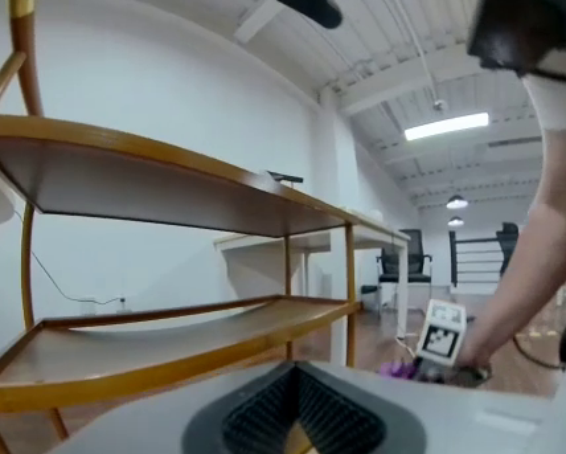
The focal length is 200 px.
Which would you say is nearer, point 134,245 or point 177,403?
point 177,403

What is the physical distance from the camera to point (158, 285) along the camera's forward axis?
1.014 m

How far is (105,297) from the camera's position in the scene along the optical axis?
79.3cm

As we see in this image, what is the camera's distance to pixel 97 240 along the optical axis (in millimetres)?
824

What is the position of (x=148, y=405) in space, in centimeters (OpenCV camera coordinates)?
(-5.2, 6.6, 4.8)

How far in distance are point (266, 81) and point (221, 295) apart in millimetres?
2301

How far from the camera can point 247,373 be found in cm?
8.2

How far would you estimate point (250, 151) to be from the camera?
5.731ft

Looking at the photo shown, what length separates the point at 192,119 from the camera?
1.373 meters

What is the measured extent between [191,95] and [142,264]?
1306mm

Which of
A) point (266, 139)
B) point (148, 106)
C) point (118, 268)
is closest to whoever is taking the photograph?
point (118, 268)

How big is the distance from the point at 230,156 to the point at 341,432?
5.647 ft

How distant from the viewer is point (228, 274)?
1.364 meters

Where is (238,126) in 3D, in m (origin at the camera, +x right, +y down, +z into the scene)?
(-0.380, -0.895, 1.700)

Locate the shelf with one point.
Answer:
[142,166]

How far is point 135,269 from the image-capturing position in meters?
0.944

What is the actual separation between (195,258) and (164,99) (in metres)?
1.161

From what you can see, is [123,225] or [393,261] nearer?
[123,225]
